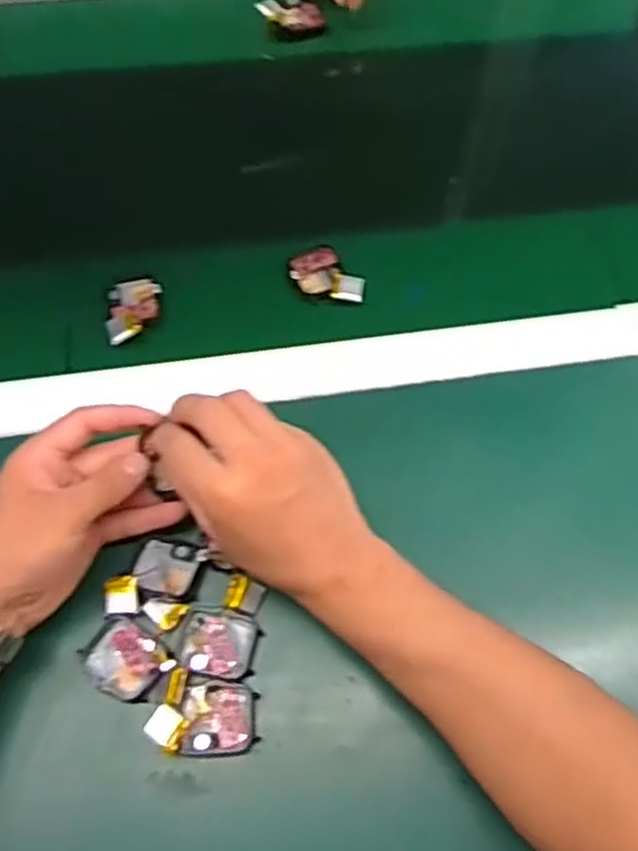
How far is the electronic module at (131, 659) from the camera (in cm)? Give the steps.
Endpoints: (145, 620), (99, 689)
Actual size ~ 4.8 cm
Size in pixels = sqrt((145 - 99)**2 + (689 - 620)**2) = 83 px
Focal length ~ 760 px
Depth = focal length * actual size / size in pixels = 760 * 4.8 / 83 = 44.0 cm
